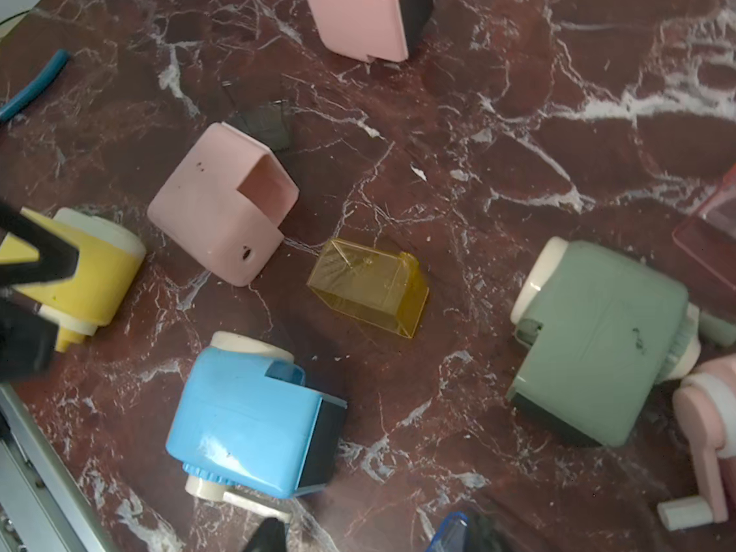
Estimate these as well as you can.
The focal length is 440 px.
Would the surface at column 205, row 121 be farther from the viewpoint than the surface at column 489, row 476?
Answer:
yes
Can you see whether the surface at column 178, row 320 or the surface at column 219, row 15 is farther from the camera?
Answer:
the surface at column 219, row 15
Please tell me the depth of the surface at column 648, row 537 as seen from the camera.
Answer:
21.2 cm
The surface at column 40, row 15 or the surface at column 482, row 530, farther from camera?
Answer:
the surface at column 40, row 15
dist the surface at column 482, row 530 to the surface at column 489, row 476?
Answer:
16.5 cm
